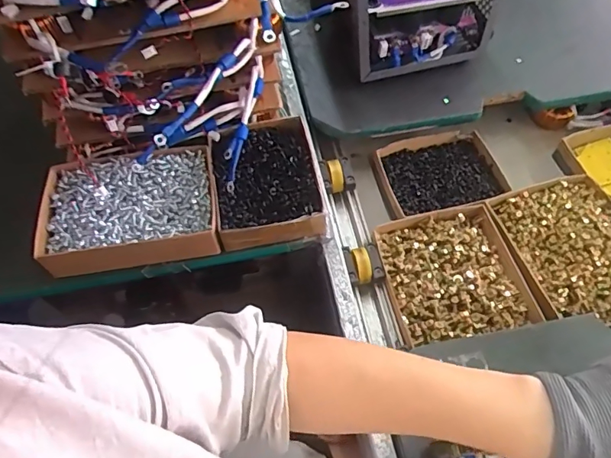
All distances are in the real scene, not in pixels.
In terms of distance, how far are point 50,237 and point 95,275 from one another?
70 millimetres

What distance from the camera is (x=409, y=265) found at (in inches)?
24.08

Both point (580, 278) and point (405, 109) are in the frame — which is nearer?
point (580, 278)

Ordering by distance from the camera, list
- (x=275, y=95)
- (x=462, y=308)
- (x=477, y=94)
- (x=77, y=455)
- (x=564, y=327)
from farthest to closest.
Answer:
1. (x=477, y=94)
2. (x=275, y=95)
3. (x=462, y=308)
4. (x=564, y=327)
5. (x=77, y=455)

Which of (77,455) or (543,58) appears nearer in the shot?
(77,455)

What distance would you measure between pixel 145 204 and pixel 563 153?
634 millimetres

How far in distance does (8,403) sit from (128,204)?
0.380 meters

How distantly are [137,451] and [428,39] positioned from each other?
2.190 ft

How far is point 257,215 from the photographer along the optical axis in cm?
59.2

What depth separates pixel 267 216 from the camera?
0.589 metres

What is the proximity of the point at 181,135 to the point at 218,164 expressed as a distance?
0.059 meters

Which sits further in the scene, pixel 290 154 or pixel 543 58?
pixel 543 58

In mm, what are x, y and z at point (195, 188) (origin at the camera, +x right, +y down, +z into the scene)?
(-140, -52, 599)

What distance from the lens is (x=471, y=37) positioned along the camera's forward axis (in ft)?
2.410

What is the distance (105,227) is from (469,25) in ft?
1.974

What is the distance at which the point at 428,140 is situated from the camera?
0.742m

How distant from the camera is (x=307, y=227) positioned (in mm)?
576

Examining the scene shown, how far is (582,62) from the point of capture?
767 mm

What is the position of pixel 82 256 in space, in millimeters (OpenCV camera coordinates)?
(-263, 32, 557)

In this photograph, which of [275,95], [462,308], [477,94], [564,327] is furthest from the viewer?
[477,94]

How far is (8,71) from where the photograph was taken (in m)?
0.772

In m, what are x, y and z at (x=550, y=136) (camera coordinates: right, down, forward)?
(0.412, -0.156, 0.792)

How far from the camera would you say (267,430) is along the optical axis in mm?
353
